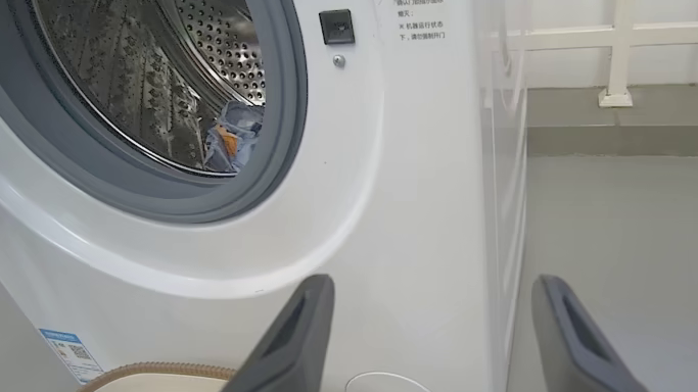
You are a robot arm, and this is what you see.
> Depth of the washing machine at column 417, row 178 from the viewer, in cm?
36.1 centimeters
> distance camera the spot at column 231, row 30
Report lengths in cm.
71.6 centimeters
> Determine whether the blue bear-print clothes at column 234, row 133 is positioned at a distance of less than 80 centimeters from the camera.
yes
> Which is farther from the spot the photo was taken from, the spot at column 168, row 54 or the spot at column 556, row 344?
the spot at column 168, row 54
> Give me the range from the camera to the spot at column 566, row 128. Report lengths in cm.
99.1 centimeters
